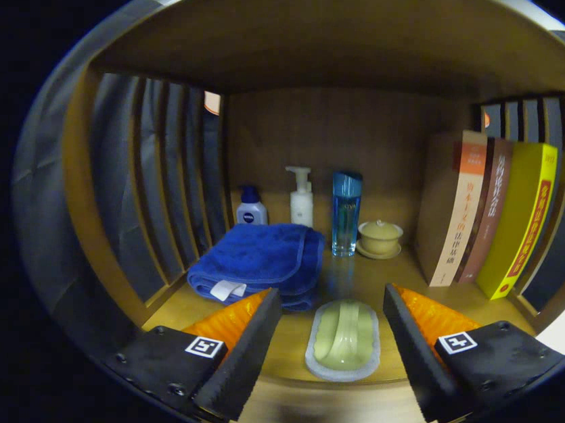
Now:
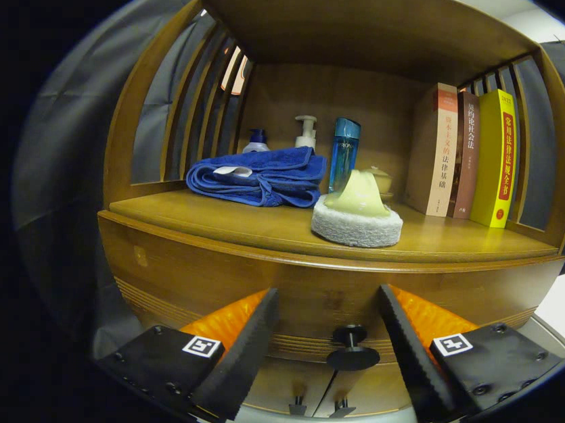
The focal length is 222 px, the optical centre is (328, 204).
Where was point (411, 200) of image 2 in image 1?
[420, 250]
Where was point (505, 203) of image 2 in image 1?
[512, 278]
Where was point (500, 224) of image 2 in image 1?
[502, 295]
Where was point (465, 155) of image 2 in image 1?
[484, 223]
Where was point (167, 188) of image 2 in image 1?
[174, 288]
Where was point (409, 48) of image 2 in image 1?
[422, 68]
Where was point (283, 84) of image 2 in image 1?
[265, 120]
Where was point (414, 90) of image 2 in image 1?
[427, 112]
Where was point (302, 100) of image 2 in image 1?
[291, 140]
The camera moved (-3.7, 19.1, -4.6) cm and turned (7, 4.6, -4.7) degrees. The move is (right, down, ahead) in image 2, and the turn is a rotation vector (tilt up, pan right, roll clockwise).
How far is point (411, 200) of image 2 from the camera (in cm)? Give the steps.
In image 1: (420, 250)
Lens distortion: too large to triangulate
Depth: about 44.5 cm
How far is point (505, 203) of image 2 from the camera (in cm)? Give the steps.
In image 1: (512, 278)
Lens distortion: too large to triangulate
Depth: about 28.3 cm
